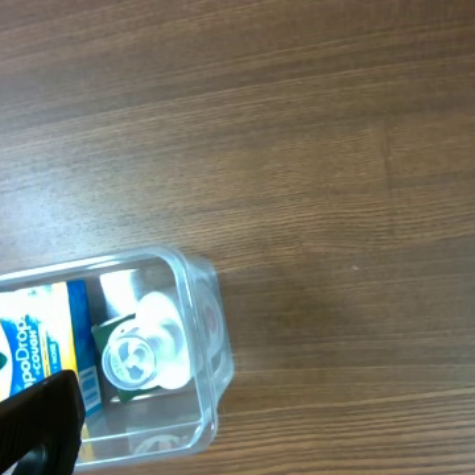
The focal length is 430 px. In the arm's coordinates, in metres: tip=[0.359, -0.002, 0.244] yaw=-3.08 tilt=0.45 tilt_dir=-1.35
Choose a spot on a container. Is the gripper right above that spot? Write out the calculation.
Container: pixel (168, 364)
Going straight down, the gripper lands at: (324, 284)
Offset right in the picture ≈ -0.119 m
Offset up in the picture ≈ -0.061 m
Picture right, in the arm's axes = (cos(yaw), sin(yaw)) = (cos(-3.08), sin(-3.08)) = (-0.998, -0.062)
Picture up, in the arm's axes = (-sin(yaw), cos(yaw)) = (0.062, -0.998)
Move = offset right · picture right + offset up · picture up = -0.119 · (-0.998, -0.062) + (-0.061) · (0.062, -0.998) = (0.115, 0.068) m
Target = tip + move = (0.359, -0.002) + (0.115, 0.068) = (0.474, 0.066) m
Distance to move = √(0.115² + 0.068²) = 0.134 m
Lined up (within 0.02 m)? 0.134 ≥ 0.02, so no
